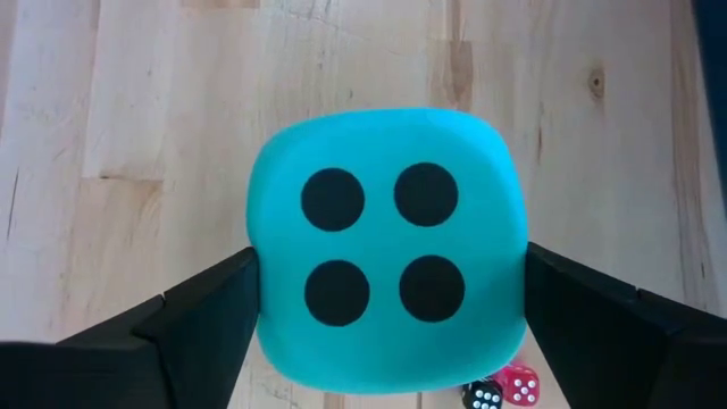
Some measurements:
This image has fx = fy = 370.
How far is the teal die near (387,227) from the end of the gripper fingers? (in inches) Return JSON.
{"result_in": 0.6}

